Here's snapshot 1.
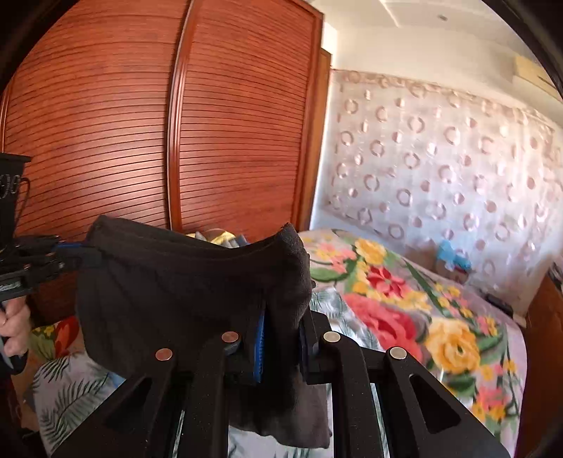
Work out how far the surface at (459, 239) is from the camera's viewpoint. Approximately 129.7 centimeters
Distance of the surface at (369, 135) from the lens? Approximately 163.5 centimeters
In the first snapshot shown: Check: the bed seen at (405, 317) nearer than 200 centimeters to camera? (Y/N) Y
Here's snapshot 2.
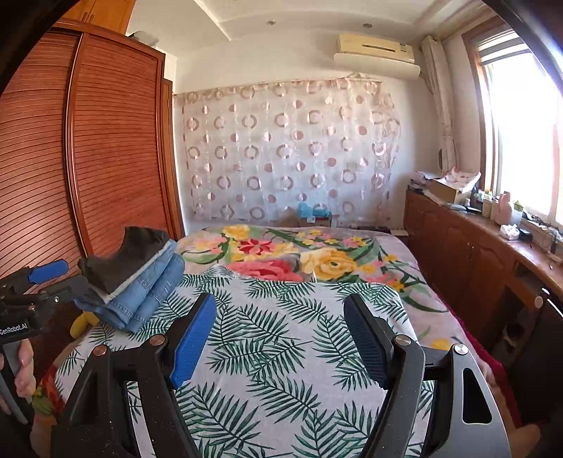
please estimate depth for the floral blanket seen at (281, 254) Approximately 124.8 centimeters
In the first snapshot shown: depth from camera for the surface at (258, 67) Approximately 70.7 centimeters
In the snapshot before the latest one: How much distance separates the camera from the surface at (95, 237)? Approximately 15.0 centimeters
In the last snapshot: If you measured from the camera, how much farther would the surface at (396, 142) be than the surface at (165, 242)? Approximately 128.4 centimeters
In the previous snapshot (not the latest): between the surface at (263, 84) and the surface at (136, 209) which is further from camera The surface at (263, 84)
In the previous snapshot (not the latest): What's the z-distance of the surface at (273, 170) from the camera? Approximately 100.7 centimeters
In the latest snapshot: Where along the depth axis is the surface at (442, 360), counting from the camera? Approximately 6.1 centimeters
